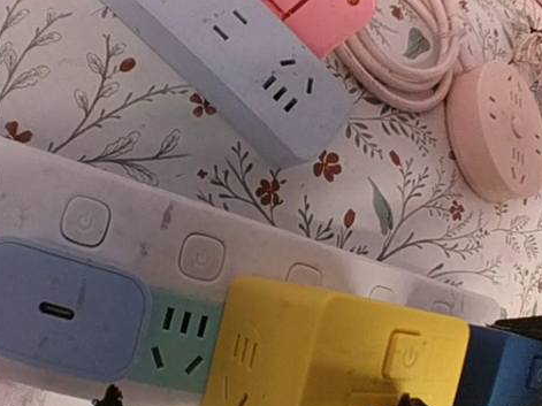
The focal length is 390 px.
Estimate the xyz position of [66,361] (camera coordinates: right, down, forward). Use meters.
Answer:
(-0.057, 0.044, 0.093)

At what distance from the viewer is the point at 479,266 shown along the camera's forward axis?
0.245 meters

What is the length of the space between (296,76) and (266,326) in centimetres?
10.6

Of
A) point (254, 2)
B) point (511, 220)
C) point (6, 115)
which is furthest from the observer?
point (511, 220)

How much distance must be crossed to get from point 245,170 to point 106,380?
4.24 inches

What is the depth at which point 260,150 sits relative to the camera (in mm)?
175

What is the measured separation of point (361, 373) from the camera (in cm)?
8.6

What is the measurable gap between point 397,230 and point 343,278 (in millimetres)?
72

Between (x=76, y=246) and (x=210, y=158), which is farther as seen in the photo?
(x=210, y=158)

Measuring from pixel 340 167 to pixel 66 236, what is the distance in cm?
13.6

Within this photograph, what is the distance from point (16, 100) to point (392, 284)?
181 millimetres

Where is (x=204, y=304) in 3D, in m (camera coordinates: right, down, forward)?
(-0.022, 0.034, 0.127)

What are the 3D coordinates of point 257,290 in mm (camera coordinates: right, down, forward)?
(-4, 25, 110)

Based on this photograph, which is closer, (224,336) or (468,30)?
(224,336)

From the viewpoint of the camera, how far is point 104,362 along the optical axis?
0.098m

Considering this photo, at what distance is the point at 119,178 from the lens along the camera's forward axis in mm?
121

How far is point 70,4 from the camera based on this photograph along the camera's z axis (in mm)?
147

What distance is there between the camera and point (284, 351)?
0.292ft

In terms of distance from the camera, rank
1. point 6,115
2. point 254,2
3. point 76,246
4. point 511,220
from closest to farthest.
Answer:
point 76,246
point 6,115
point 254,2
point 511,220

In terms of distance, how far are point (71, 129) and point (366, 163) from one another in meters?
0.147

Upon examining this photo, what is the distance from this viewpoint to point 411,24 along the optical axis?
0.240 meters

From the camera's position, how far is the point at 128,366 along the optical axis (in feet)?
0.335

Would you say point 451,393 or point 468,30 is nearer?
point 451,393
